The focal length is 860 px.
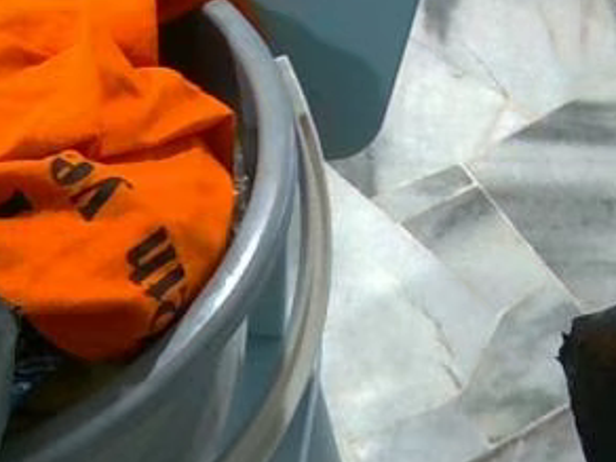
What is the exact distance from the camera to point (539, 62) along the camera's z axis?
128.1 centimetres

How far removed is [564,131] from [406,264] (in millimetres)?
316

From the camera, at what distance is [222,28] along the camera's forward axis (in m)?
0.392

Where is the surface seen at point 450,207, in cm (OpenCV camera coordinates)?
(17.7, -2.6, 110.2)

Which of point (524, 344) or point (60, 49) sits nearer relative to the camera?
point (60, 49)

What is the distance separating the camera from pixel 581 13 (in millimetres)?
1356

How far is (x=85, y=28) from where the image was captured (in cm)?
33.0

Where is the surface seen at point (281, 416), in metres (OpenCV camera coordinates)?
(-0.013, 0.088, 0.395)

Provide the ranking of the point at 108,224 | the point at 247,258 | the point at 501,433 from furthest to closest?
the point at 501,433
the point at 247,258
the point at 108,224

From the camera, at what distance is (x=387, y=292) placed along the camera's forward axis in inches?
40.04

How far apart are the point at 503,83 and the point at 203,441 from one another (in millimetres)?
1000

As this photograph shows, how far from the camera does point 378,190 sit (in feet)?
3.674

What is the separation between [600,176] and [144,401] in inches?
38.41

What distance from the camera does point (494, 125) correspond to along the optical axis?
1.199 metres

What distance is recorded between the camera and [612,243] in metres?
1.068

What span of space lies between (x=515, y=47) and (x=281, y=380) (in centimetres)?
101.5

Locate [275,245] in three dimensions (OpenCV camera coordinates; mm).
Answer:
(-13, 6, 319)

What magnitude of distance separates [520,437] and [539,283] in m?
0.205

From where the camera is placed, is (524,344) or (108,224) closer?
(108,224)

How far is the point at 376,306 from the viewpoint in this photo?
1.004m

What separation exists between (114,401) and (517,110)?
1.037 m

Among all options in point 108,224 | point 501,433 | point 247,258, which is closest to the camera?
point 108,224

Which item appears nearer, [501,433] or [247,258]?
[247,258]
